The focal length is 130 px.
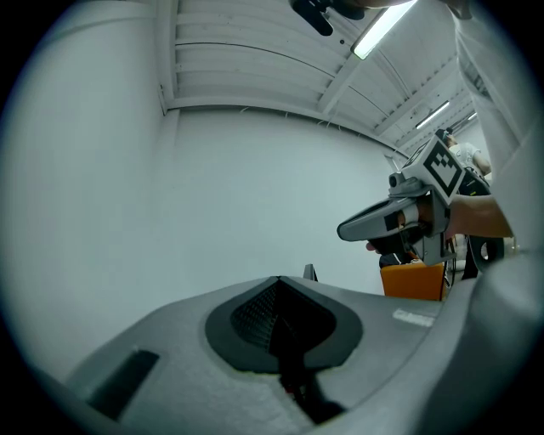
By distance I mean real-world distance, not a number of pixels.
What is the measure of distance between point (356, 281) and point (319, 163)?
4.156 ft

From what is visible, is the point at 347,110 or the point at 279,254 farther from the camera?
the point at 347,110

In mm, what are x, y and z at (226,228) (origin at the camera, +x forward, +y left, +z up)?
(812, 309, -75)

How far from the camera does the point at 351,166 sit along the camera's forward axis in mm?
1532

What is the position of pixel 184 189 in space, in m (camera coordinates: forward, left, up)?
(0.792, 0.634, 0.196)

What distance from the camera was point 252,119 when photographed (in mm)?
1238

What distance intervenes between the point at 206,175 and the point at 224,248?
1.839 feet

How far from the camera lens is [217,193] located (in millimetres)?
864

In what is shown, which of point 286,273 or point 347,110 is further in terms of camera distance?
point 347,110

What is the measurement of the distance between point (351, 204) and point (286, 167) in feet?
2.65

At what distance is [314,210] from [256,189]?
52.1cm

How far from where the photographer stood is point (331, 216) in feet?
3.71

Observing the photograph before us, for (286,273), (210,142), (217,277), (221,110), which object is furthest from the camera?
(221,110)

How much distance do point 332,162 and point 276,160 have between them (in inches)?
29.52

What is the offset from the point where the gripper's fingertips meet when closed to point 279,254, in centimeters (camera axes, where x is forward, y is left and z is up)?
(75.8, -3.0, -20.9)

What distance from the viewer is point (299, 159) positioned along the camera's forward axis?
1.24 m

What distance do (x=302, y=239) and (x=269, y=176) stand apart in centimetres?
57.7

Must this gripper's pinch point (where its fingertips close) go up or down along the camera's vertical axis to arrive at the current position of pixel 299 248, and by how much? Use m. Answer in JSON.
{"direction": "down", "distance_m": 0.184}

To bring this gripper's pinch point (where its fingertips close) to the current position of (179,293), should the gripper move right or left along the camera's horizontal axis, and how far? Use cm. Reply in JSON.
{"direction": "left", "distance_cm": 55.3}

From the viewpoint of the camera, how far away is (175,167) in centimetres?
81.2

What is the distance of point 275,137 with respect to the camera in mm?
1245

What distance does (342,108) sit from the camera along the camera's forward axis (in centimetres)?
157.2

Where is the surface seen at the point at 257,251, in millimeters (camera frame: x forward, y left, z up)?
(828, 110, -228)

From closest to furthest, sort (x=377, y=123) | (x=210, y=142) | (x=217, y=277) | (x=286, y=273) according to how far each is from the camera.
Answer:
(x=217, y=277) → (x=286, y=273) → (x=210, y=142) → (x=377, y=123)

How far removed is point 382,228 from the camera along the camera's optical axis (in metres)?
0.13

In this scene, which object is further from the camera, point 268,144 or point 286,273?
point 268,144

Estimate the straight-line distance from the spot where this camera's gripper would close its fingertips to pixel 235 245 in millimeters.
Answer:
743
